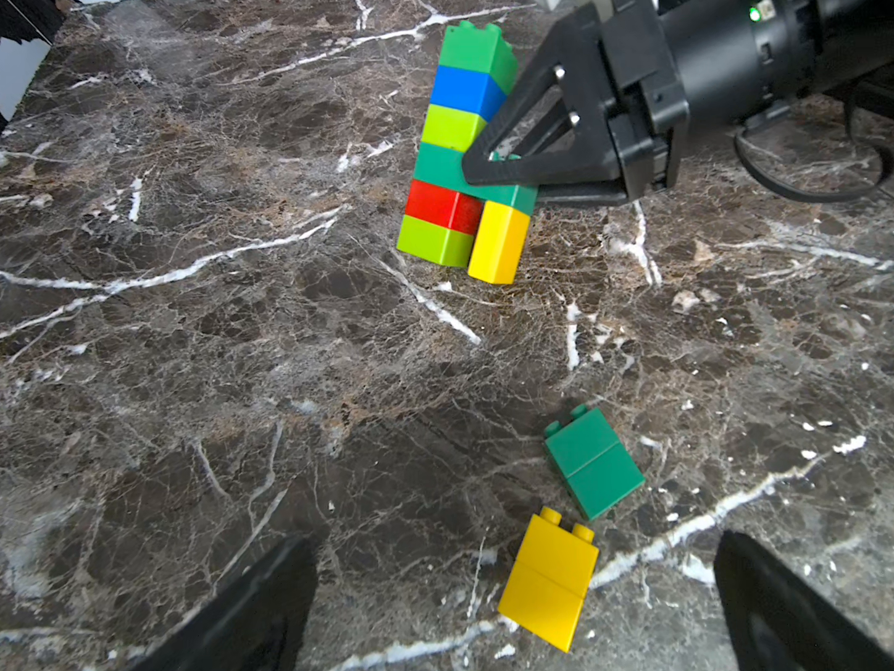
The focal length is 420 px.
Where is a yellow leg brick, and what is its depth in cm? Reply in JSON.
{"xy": [499, 243], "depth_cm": 22.9}
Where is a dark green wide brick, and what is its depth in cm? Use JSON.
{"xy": [439, 165], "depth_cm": 22.9}
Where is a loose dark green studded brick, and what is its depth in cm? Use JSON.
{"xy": [592, 461], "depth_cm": 19.6}
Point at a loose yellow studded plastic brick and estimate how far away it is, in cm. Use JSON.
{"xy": [548, 580], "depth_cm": 17.6}
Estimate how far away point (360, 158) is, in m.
0.306
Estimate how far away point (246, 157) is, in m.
0.310
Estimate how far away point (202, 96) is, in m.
0.342
